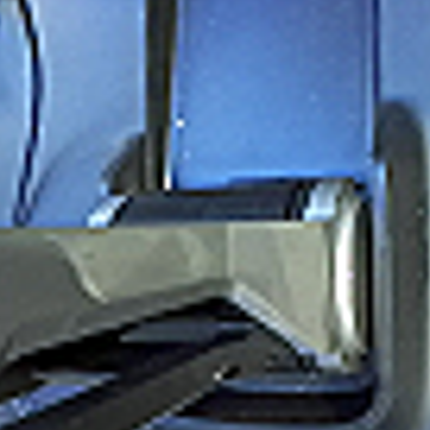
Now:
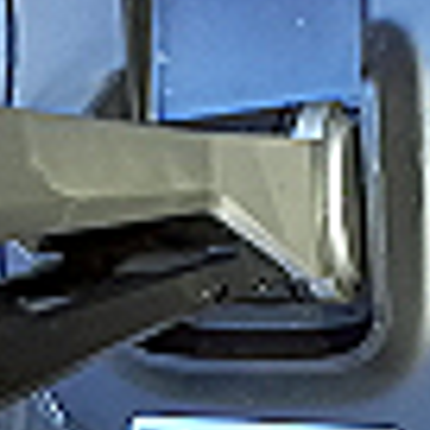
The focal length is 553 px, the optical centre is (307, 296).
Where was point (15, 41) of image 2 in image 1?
[41, 102]
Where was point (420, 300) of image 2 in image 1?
[424, 373]
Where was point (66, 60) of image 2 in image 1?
[88, 122]
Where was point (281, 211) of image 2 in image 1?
[292, 291]
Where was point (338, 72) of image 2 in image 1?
[350, 147]
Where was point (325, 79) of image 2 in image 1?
[337, 153]
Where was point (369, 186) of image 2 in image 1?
[377, 261]
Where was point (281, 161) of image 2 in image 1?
[293, 242]
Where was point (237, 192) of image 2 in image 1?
[249, 276]
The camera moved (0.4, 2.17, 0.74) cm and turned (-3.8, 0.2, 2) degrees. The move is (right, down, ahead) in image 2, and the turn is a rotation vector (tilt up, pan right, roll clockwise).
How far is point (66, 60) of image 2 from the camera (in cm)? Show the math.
In image 1: (88, 122)
Lens distortion: small
With the camera's turn undone = (88, 122) rotated by (3.8, -0.2, -2) degrees = (74, 89)
Disparity in y = 89 − 60 = 29 px
Pixels from centre = 89 − 296 = -207 px
Depth = (focal length × move down − pixels from centre × move ahead) ÷ disparity = (553 × 2.17 − (-207) × 0.74) ÷ 29 = (1200.01 − (-153.18)) ÷ 29 = 1353.19 ÷ 29 = 46.7 cm
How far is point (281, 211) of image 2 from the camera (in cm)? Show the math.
In image 1: (292, 291)
Lens distortion: small
With the camera's turn undone = (292, 291) rotated by (3.8, -0.2, -2) degrees = (289, 255)
Disparity in y = 255 − 211 = 44 px
Pixels from centre = 255 − 296 = -41 px
Depth = (focal length × move down − pixels from centre × move ahead) ÷ disparity = (553 × 2.17 − (-41) × 0.74) ÷ 44 = (1200.01 − (-30.34)) ÷ 44 = 1230.35 ÷ 44 = 28.0 cm
